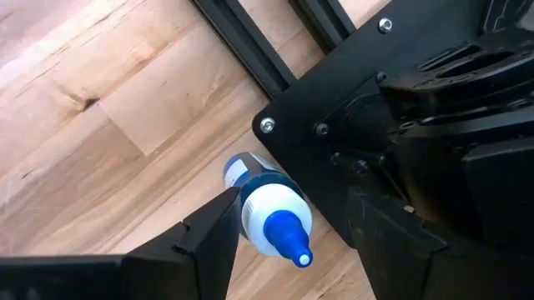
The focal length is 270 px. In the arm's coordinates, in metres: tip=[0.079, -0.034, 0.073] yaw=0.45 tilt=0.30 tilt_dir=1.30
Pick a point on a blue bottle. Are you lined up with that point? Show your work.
Blue bottle: pixel (267, 207)
Going straight down, the gripper lands at: (292, 194)
Offset right in the picture ≈ -0.011 m
Offset up in the picture ≈ -0.005 m
Picture right, in the arm's axes = (cos(yaw), sin(yaw)) = (cos(0.45), sin(0.45)) = (0.900, 0.435)
Picture up, in the arm's axes = (-sin(yaw), cos(yaw)) = (-0.435, 0.900)
Move = offset right · picture right + offset up · picture up = -0.011 · (0.900, 0.435) + (-0.005) · (-0.435, 0.900) = (-0.008, -0.009) m
Target = tip + move = (0.079, -0.034) + (-0.008, -0.009) = (0.071, -0.043) m
Distance to move = √((-0.008)² + (-0.009)²) = 0.012 m
Lined up (within 0.02 m)? 0.012 < 0.02, so yes
